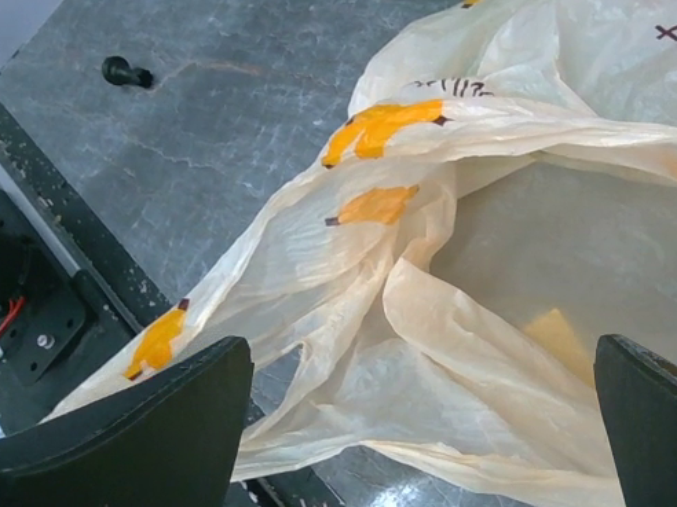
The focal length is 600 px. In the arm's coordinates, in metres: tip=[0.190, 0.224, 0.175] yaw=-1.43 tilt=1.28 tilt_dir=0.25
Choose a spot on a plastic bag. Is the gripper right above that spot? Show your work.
Plastic bag: at (635, 92)
Where the gripper would land: (509, 406)
Gap right in the picture ≈ 0.061 m
Gap up in the picture ≈ 0.085 m
Picture right, in the arm's axes = (cos(yaw), sin(yaw)) = (cos(-1.43), sin(-1.43)) = (0.140, -0.990)
Picture up, in the arm's axes = (-sin(yaw), cos(yaw)) = (0.990, 0.140)
Move = gap right · picture right + gap up · picture up = 0.061 · (0.140, -0.990) + 0.085 · (0.990, 0.140) = (0.093, -0.048) m
New position = tip + move = (0.190, 0.224) + (0.093, -0.048) = (0.283, 0.176) m
Distance to move = √(0.093² + (-0.048)²) = 0.105 m
Lined up (within 0.02 m)? 0.105 ≥ 0.02, so no
